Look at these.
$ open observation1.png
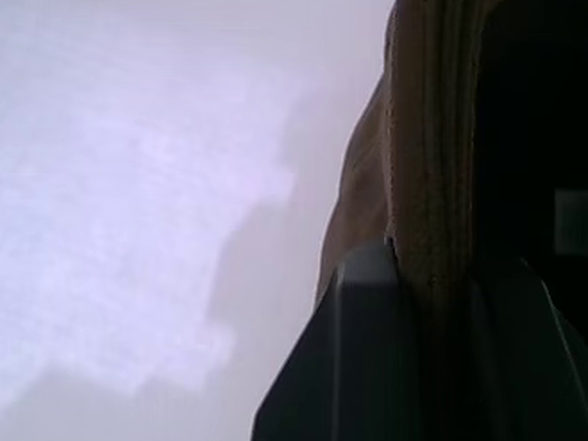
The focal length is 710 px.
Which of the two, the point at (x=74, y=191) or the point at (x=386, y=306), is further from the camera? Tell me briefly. The point at (x=74, y=191) is more distant.
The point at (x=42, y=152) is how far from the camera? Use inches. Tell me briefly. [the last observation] Roughly 22.0 inches.
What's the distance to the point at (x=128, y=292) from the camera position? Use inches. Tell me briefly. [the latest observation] 21.2 inches from the camera.
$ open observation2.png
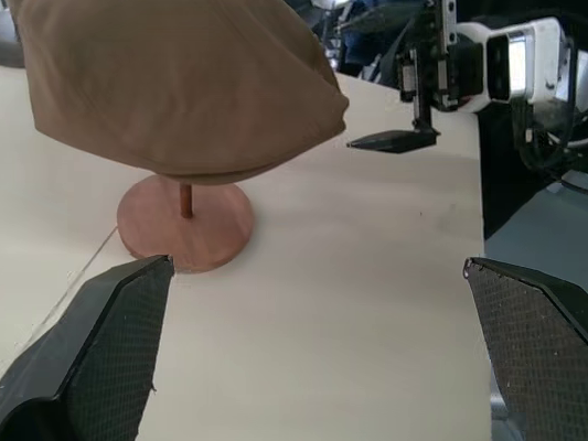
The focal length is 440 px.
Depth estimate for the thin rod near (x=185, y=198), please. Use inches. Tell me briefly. Maybe 16.5 inches.
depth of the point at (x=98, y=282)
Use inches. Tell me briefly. Somewhere near 3.1 inches.
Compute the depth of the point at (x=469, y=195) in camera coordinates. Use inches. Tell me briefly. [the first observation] 3.1 inches.
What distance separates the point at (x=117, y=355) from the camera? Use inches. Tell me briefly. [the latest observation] It's about 2.8 inches away.
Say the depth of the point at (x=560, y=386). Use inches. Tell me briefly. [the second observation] 2.8 inches, roughly.
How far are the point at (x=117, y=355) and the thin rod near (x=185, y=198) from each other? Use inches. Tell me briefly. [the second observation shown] Best guess: 14.1 inches.
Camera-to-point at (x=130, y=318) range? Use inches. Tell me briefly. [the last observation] It's 3.0 inches away.
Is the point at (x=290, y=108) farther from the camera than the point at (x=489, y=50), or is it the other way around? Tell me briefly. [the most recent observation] Farther: the point at (x=489, y=50)
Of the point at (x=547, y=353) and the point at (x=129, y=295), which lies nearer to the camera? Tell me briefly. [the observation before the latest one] The point at (x=547, y=353) is closer to the camera.
